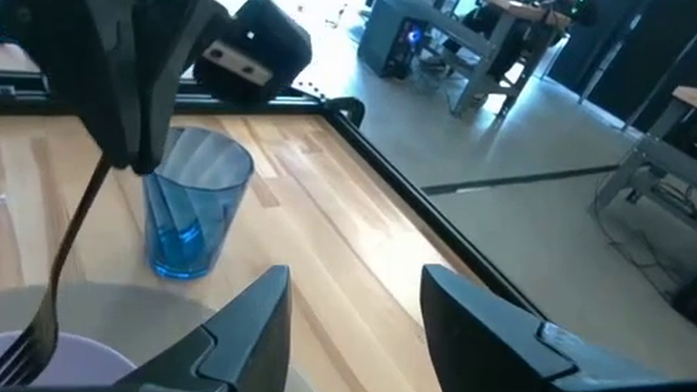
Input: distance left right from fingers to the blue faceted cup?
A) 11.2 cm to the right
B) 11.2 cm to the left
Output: B
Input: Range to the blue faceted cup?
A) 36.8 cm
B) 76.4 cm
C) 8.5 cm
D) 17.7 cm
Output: A
